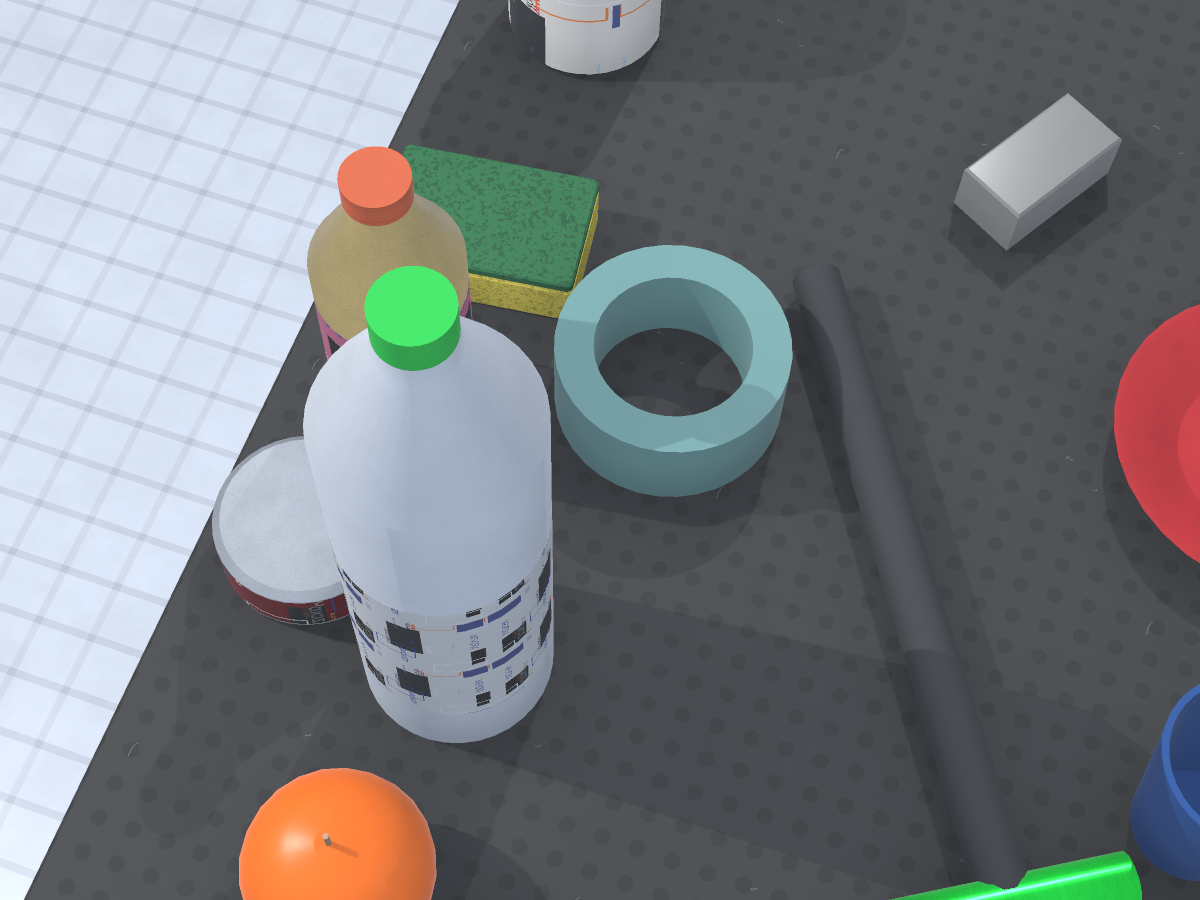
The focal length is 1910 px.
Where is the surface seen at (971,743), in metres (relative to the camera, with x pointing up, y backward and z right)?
(-0.130, -0.846, 0.164)

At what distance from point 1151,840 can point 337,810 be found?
0.35 metres

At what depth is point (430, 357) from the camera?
2.011 ft

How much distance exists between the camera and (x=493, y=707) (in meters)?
0.84

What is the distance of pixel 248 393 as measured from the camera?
69.75 inches

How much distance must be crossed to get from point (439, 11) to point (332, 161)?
0.21m

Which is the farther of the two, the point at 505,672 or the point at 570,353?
the point at 570,353

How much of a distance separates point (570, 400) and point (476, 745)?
0.543ft

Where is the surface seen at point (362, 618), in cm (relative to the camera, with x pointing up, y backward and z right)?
(-6.8, -76.9, -9.5)

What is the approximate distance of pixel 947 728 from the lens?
851 mm

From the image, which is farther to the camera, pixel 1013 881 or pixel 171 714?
pixel 171 714

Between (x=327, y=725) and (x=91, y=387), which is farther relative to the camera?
(x=91, y=387)

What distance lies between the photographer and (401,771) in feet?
2.83

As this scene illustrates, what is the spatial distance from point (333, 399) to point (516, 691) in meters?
0.23

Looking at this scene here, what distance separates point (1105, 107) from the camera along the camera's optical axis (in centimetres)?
103.6

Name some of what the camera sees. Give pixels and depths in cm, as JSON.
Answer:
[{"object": "sponge", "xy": [513, 225], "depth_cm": 95.5}]

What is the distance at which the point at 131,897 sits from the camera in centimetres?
83.5

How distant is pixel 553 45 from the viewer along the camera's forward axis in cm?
101.7
